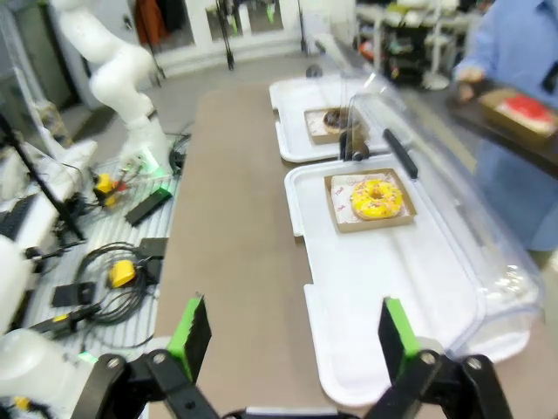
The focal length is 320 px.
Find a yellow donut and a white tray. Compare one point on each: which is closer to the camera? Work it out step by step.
Yellow donut: at (377, 200), depth ≈ 52.8 cm
White tray: at (415, 264), depth ≈ 46.2 cm
Comparison: 46.2 < 52.8
Answer: white tray
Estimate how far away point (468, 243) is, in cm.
25.9
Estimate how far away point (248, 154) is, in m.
0.742
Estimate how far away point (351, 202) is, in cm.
56.8
